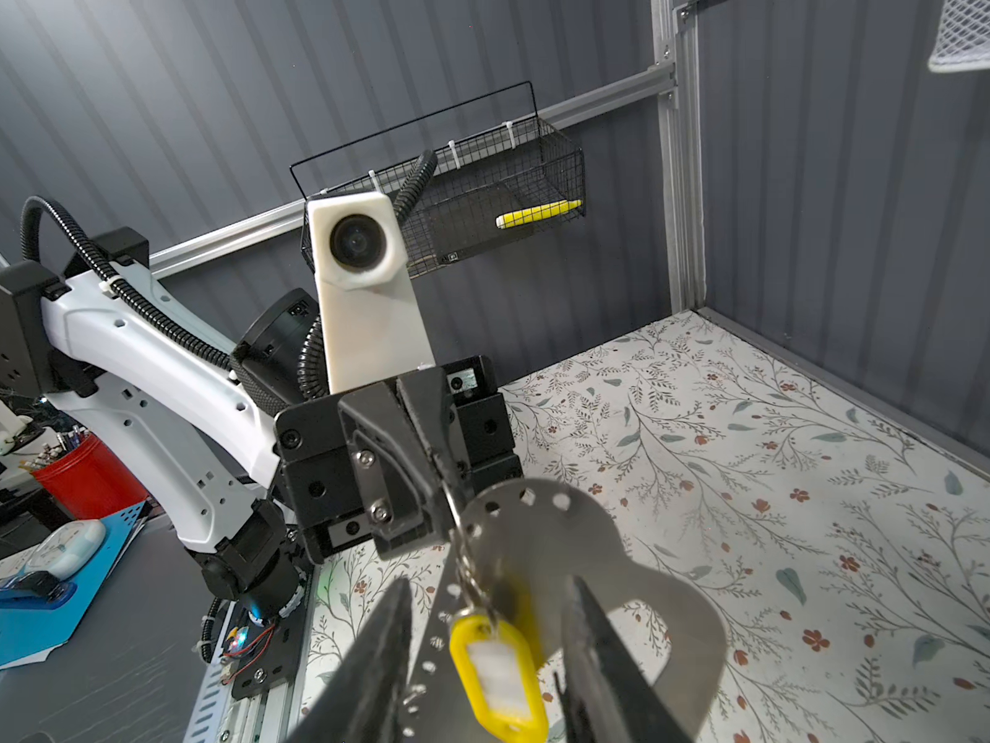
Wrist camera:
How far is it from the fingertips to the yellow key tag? Estimated at 1.3 cm.
